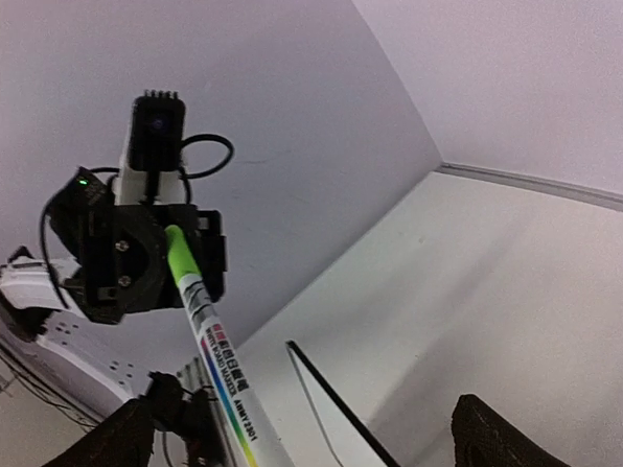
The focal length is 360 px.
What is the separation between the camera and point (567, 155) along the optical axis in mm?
513

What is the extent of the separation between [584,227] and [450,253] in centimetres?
24.1

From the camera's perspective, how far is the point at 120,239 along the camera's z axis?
193mm

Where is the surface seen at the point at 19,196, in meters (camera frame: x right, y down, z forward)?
(-0.556, -0.073, 0.527)

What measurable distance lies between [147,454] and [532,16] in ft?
2.009

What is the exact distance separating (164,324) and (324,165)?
479mm

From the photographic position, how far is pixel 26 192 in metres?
0.532

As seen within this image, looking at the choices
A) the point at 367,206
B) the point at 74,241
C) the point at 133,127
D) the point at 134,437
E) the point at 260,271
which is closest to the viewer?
the point at 134,437

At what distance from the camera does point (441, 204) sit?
0.725 m

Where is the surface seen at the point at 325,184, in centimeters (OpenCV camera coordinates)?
(3.0, -10.5, 76.4)

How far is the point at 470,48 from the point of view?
1.768 feet

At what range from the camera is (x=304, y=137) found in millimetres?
722

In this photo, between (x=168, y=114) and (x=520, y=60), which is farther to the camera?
(x=520, y=60)

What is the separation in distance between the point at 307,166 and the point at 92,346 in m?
0.532

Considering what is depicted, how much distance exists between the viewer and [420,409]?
411 mm

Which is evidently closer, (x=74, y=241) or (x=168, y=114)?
(x=168, y=114)

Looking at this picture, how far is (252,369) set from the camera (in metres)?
0.668

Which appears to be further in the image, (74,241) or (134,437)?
(74,241)

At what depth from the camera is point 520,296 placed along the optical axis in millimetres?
446

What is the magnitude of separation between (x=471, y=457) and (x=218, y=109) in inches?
26.54

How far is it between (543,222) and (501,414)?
329 millimetres

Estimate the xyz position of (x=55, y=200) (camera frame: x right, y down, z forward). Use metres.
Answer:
(-0.212, -0.029, 0.247)

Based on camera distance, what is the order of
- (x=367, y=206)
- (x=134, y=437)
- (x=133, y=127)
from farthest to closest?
1. (x=367, y=206)
2. (x=133, y=127)
3. (x=134, y=437)
